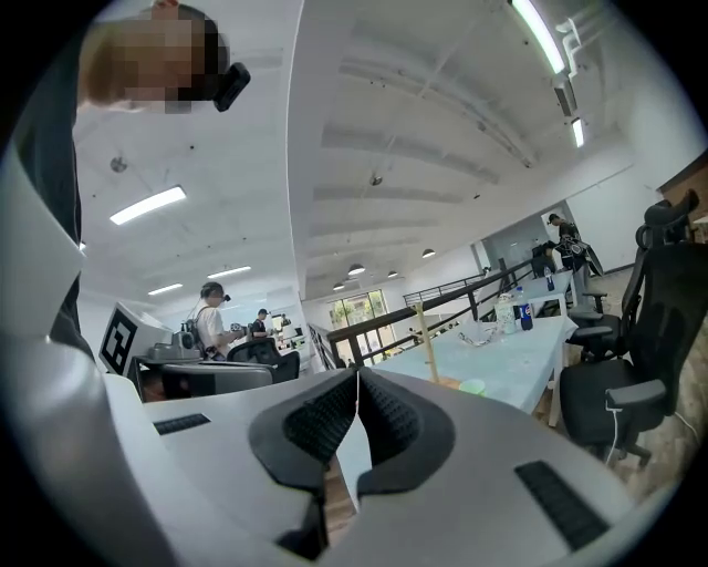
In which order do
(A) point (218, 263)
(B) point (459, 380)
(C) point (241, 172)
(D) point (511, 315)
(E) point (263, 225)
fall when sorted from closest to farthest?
(B) point (459, 380), (D) point (511, 315), (C) point (241, 172), (E) point (263, 225), (A) point (218, 263)

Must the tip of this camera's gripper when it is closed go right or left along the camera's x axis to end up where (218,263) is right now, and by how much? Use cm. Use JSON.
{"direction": "left", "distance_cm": 446.3}

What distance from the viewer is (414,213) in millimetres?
5493

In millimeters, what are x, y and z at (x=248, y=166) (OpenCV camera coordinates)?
(-1916, -2048, 2209)

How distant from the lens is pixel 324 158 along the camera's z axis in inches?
104.67

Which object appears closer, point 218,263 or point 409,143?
point 409,143

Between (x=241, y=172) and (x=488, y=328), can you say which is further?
(x=241, y=172)

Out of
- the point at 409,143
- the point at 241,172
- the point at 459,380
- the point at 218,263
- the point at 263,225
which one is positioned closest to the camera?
the point at 459,380

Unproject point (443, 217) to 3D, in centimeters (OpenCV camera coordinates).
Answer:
(348.1, -283.7, 629.1)

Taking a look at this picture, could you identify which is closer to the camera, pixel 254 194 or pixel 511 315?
pixel 511 315

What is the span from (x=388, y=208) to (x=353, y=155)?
237.4cm

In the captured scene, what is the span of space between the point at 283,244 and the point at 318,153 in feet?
14.49

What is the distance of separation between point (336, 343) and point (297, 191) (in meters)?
1.30

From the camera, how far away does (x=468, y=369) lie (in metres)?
0.60

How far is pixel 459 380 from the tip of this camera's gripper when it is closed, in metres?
0.68

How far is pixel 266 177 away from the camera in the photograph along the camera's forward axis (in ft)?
8.45

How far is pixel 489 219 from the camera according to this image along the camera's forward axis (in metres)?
4.72

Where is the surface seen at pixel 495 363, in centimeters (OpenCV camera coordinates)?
(56.6, 32.7, 54.9)

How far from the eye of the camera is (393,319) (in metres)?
1.30

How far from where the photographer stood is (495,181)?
13.469ft

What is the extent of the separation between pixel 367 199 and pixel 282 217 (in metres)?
2.27

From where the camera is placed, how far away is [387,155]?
282.4 cm

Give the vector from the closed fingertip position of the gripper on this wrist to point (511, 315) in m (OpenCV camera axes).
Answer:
(0.845, 0.110, 0.621)

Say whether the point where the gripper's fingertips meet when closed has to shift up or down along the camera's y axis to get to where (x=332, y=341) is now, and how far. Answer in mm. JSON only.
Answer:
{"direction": "down", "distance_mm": 335}

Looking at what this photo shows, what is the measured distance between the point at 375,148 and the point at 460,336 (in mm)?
3365

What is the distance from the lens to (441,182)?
409.1 cm

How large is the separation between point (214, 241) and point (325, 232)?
3.23 metres
